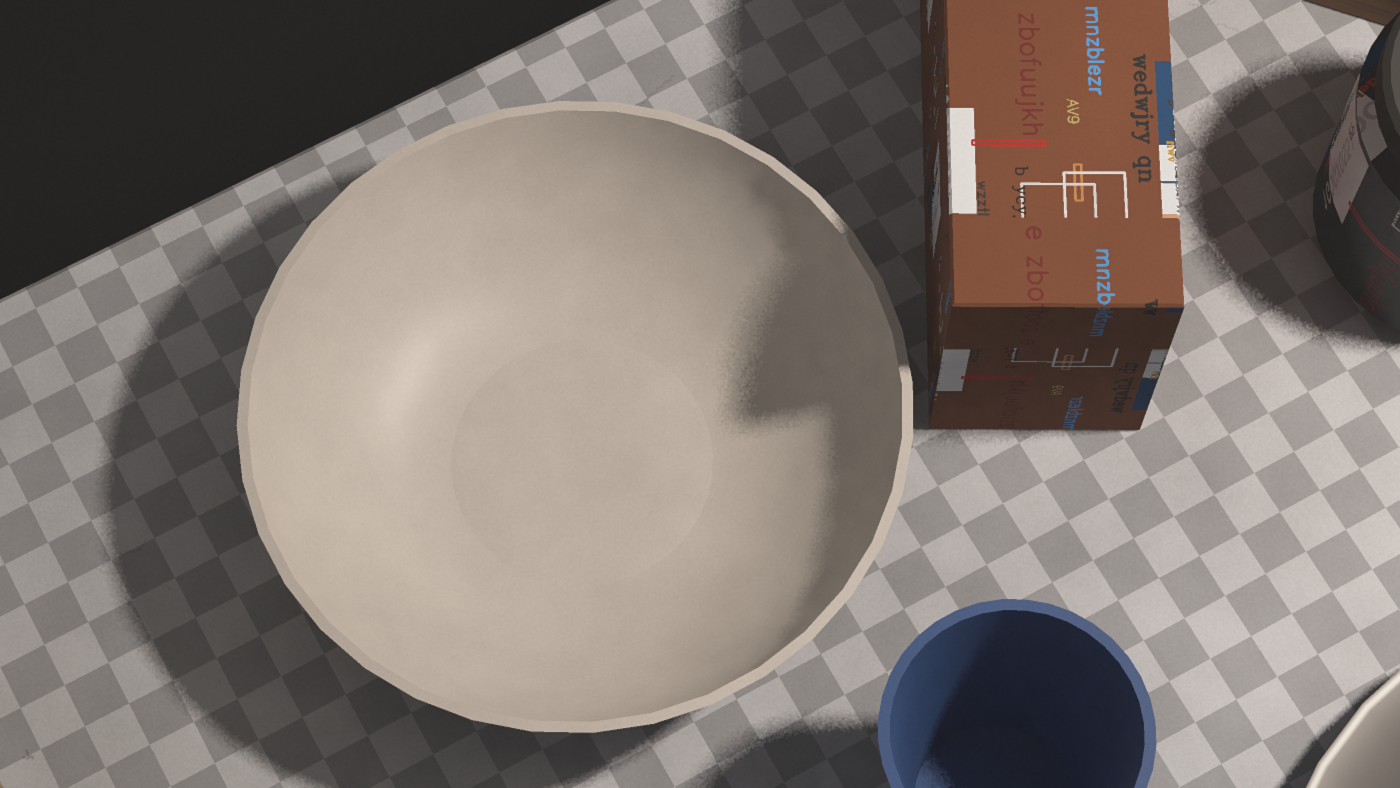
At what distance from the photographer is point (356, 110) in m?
1.957

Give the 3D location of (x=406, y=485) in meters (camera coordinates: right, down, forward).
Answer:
(-0.085, 0.026, 0.899)

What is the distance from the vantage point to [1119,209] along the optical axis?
2.731 ft

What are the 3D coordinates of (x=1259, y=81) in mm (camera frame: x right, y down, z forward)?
(171, -96, 951)

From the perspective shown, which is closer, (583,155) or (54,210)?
(583,155)

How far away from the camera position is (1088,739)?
843mm

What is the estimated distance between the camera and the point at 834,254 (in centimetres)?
88.6

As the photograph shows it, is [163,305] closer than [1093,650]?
No

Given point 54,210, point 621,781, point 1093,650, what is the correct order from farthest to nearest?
1. point 54,210
2. point 621,781
3. point 1093,650

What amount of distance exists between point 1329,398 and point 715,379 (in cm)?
18.1

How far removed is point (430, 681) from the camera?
33.34 inches

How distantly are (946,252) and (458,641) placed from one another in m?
0.175

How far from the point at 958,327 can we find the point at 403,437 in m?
0.172

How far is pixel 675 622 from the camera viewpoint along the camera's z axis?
34.64 inches

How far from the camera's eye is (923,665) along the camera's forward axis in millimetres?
814

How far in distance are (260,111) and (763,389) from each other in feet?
3.628

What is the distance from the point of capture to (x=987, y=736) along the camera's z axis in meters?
0.873
